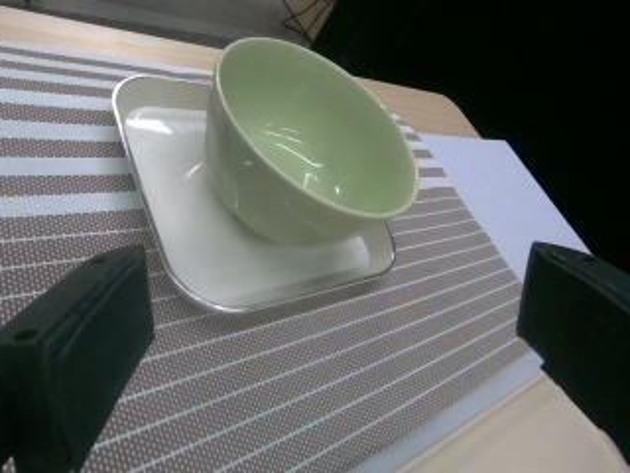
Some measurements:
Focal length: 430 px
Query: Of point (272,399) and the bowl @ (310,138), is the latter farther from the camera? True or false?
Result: true
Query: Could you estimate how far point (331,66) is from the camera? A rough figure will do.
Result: 10 inches
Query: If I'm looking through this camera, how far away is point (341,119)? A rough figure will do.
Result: 11 inches
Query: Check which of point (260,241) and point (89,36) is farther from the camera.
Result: point (89,36)
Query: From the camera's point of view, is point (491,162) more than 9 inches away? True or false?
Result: true
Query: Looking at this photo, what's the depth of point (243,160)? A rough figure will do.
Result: 7 inches
